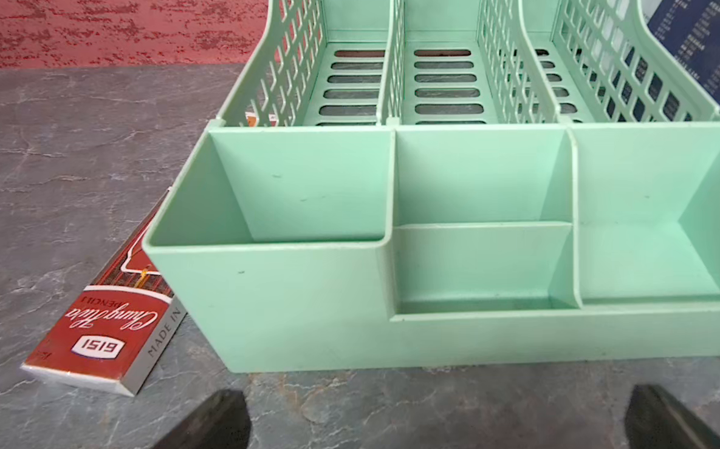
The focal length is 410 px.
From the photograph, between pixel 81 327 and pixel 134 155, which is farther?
pixel 134 155

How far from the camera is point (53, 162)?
1.117 ft

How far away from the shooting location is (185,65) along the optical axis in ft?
1.380

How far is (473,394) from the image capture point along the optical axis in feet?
0.634

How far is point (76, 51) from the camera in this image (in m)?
0.456

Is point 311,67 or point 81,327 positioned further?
point 311,67

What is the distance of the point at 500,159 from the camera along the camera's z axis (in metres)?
0.183

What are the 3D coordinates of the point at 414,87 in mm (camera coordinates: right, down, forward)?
(50, -114, 350)

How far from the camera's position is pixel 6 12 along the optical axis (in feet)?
1.413

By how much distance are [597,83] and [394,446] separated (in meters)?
0.276

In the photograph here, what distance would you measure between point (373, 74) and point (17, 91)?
31.3 centimetres

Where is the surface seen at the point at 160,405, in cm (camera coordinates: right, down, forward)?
(-8.7, 7.4, 21.3)

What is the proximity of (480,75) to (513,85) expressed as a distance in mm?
105

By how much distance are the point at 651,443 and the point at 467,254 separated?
11.0 centimetres

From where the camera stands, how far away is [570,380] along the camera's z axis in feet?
0.621

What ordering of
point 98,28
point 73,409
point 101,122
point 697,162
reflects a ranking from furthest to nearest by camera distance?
point 98,28 > point 101,122 > point 73,409 > point 697,162

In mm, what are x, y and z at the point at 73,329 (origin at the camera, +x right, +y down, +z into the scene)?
(-131, 44, 225)

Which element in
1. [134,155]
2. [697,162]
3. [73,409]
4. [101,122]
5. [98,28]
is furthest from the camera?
[98,28]

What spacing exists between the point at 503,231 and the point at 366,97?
0.710 feet

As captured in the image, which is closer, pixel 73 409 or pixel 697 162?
pixel 697 162

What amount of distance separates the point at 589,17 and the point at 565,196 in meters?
0.214

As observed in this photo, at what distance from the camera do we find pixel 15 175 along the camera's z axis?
33.4 cm

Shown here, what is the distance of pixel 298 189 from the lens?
0.686ft
